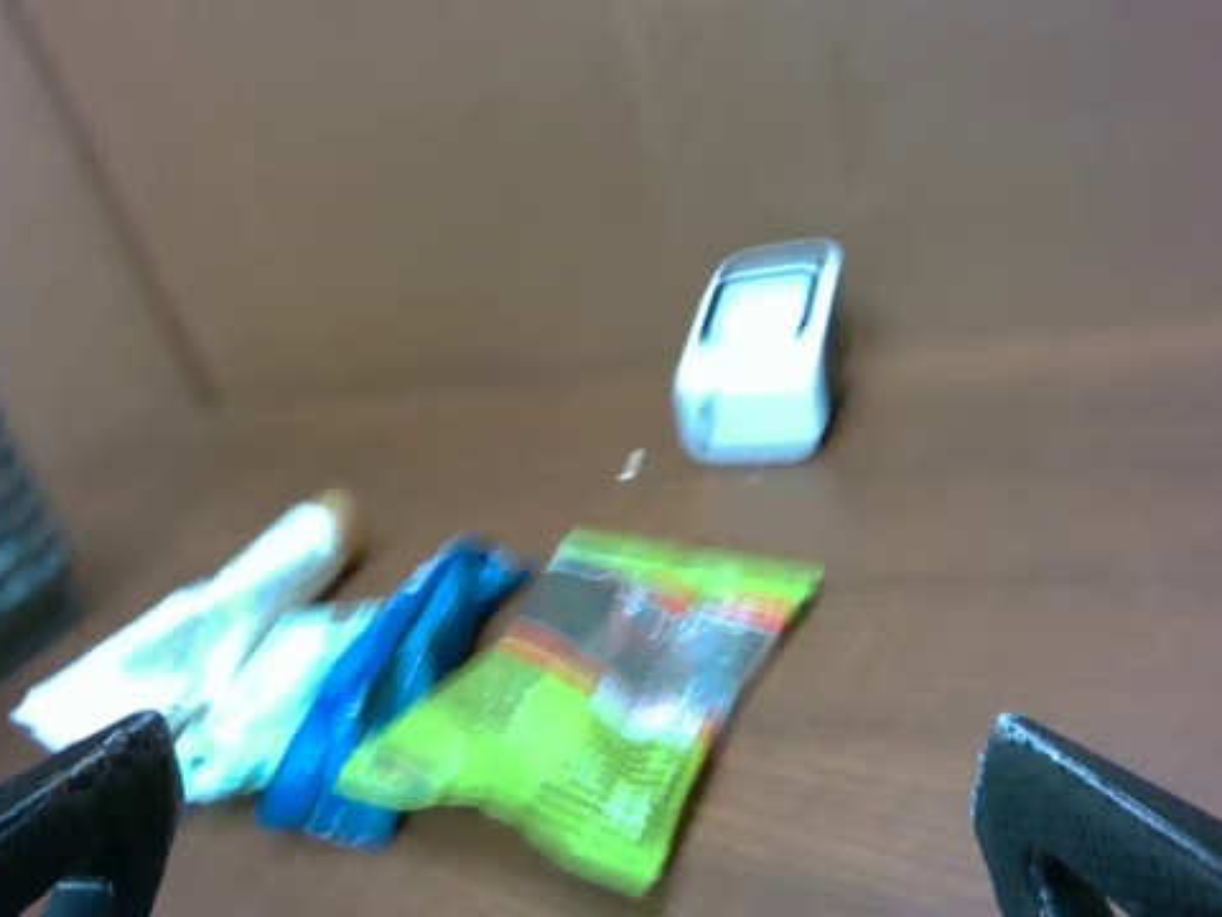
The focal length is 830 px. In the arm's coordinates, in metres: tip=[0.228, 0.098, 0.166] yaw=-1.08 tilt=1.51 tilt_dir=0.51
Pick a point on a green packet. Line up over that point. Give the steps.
Green packet: at (561, 737)
Spot straight below the gripper: below the picture
Gap right in the picture ≈ -0.057 m
Gap up in the picture ≈ 0.161 m
Picture right, in the arm's axes = (cos(yaw), sin(yaw)) = (cos(-1.08), sin(-1.08)) = (0.471, -0.882)
Picture up, in the arm's axes = (-sin(yaw), cos(yaw)) = (0.882, 0.471)
Move = gap right · picture right + gap up · picture up = -0.057 · (0.471, -0.882) + 0.161 · (0.882, 0.471) = (0.115, 0.126) m
Goal = tip + move = (0.228, 0.098) + (0.115, 0.126) = (0.343, 0.224) m
Distance to move = √(0.115² + 0.126²) = 0.171 m
Lined up before the move (within 0.02 m)? 0.171 ≥ 0.02, so no
